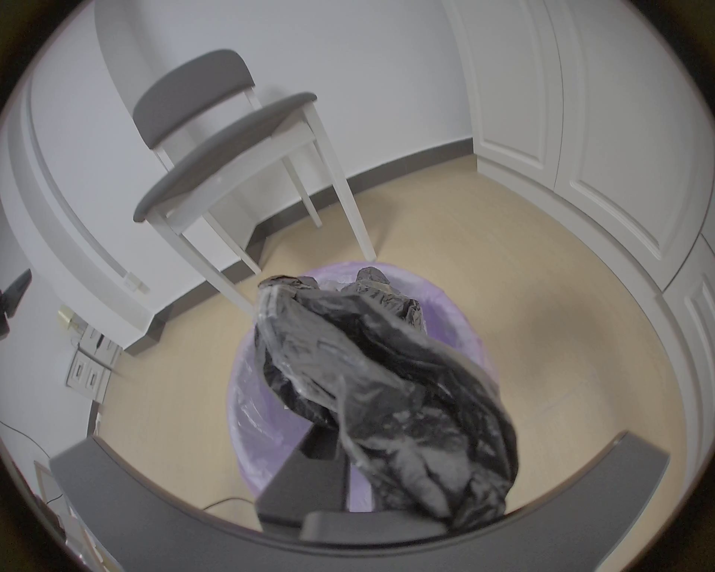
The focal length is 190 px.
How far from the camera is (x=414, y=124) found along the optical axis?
0.686 meters

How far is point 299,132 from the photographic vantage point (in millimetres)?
288

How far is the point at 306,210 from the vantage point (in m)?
0.890

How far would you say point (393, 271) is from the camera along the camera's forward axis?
18.3 centimetres

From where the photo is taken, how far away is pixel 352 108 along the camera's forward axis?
61.2 cm

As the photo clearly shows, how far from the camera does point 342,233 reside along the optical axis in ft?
2.325

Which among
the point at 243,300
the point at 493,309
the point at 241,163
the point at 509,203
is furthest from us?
the point at 509,203

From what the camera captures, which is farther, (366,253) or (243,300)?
(366,253)

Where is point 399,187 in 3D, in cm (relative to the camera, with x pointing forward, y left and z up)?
(79.5, -18.9, 44.3)

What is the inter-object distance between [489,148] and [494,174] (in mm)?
107

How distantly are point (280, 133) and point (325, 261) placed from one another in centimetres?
41.4

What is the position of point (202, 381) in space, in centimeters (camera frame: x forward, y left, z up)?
(48.9, 51.6, -31.7)

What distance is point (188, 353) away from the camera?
60.4cm

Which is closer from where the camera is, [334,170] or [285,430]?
[285,430]

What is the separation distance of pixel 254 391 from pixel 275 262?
25.99 inches

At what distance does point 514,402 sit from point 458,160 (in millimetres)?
1039

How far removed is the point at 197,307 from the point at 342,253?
31.49 inches

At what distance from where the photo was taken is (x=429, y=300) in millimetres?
154

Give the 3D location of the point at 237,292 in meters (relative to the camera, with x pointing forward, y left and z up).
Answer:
(0.384, 0.266, -0.014)

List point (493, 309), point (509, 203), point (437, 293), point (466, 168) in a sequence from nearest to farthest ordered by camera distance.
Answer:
point (437, 293) < point (493, 309) < point (509, 203) < point (466, 168)

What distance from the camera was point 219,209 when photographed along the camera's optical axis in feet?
2.084

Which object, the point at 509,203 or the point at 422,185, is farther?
the point at 422,185

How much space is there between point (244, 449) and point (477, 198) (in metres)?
0.831
